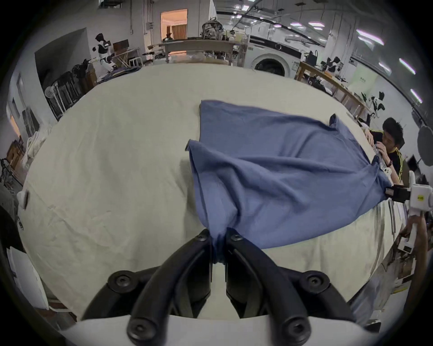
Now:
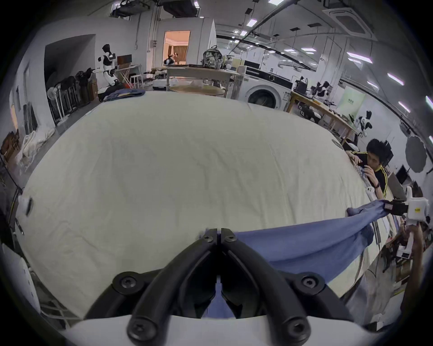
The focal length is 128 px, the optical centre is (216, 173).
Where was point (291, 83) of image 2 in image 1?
[300, 53]
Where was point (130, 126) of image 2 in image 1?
[122, 98]
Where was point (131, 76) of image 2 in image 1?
[130, 60]
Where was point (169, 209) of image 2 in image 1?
[153, 179]
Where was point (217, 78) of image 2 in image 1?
[219, 50]
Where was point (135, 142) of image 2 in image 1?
[124, 112]
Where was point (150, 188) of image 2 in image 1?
[134, 156]
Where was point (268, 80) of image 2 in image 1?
[275, 49]
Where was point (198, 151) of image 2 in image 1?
[194, 112]
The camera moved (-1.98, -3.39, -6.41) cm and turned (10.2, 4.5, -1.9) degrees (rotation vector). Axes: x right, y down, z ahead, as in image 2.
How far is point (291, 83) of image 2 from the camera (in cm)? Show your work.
Match in image 1: (300, 53)
Lens distortion: too large to triangulate
Estimated depth ≈ 108.1 cm
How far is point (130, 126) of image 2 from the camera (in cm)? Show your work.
Match in image 1: (122, 98)
Lens distortion: too large to triangulate
Estimated depth ≈ 39.4 cm
